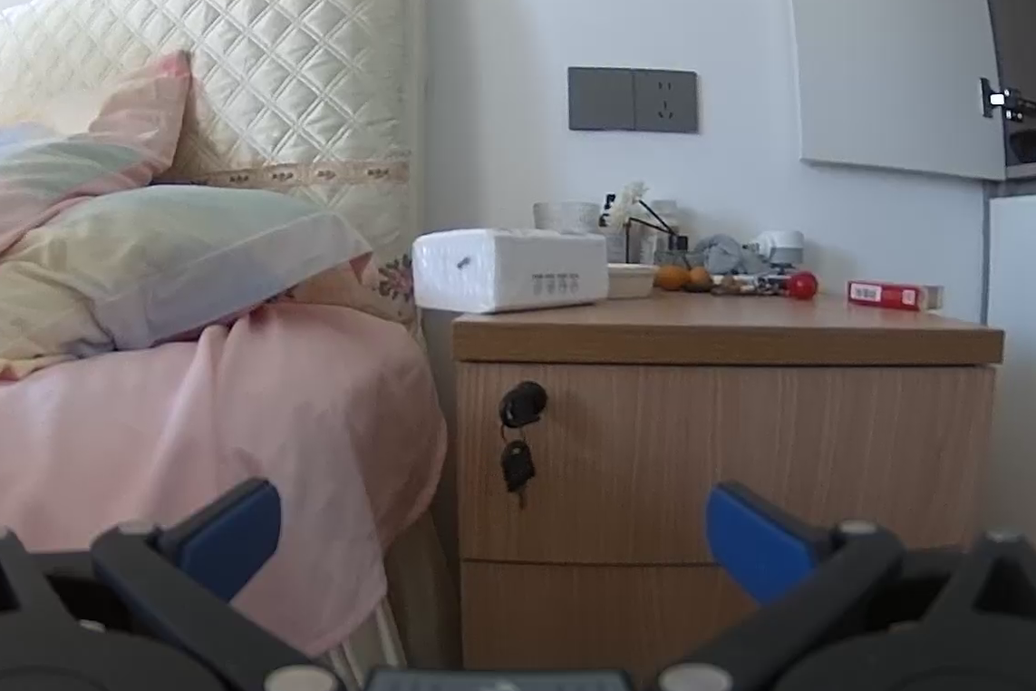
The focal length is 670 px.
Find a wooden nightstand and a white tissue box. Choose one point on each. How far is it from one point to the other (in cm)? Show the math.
Wooden nightstand: pixel (834, 408), depth ~ 40.8 cm
White tissue box: pixel (481, 269), depth ~ 46.1 cm
Offset across the image ~ 25.4 cm
Depth offset = 46.1 - 40.8 = 5.3 cm
Total distance = sqrt(offset across the image**2 + depth offset**2) = sqrt(25.4**2 + 5.3**2) = 25.9 cm
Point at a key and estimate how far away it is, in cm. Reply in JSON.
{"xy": [517, 465], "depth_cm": 40.8}
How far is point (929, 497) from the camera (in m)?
0.408
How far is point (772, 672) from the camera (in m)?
0.061
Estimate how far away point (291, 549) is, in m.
0.305
